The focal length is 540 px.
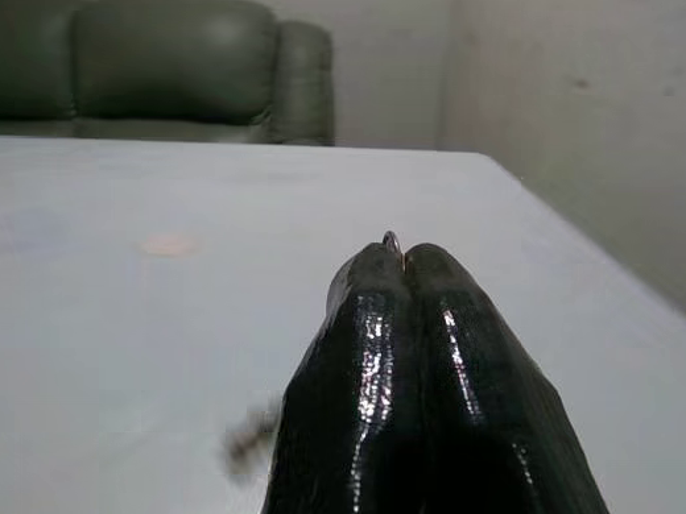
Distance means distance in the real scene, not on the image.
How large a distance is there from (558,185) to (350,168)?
344 mm

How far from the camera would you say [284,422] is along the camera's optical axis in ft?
0.20

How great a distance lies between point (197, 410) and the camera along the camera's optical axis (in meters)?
0.25

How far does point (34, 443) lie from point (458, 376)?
22.9 cm

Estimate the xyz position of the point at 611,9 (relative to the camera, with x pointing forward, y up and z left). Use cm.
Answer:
(74.7, 35.7, -38.8)

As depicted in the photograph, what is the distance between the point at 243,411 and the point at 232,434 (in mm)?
15

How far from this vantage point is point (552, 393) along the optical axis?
0.209 feet

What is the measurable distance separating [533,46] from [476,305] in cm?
102.8

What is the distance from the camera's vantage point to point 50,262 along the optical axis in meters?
0.39

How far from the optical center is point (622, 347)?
32.5 cm

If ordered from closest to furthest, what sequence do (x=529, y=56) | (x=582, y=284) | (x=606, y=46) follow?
(x=582, y=284) < (x=606, y=46) < (x=529, y=56)

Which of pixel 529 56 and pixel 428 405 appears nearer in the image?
pixel 428 405

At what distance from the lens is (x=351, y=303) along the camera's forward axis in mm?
72

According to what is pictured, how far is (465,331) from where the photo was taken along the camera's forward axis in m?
0.07

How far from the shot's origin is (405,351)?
0.222 feet

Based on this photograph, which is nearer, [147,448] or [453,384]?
[453,384]

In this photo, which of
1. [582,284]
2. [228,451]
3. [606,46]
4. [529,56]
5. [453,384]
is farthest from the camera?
[529,56]

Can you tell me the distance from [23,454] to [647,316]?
36.9 centimetres

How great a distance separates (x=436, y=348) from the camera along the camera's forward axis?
0.220 feet

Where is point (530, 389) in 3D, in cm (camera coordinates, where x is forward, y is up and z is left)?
(6.2, -1.5, -2.2)

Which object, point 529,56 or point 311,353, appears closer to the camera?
point 311,353

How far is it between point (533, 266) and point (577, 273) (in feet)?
0.11

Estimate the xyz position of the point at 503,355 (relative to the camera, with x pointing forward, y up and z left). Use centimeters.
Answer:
(6.5, -1.2, -1.9)
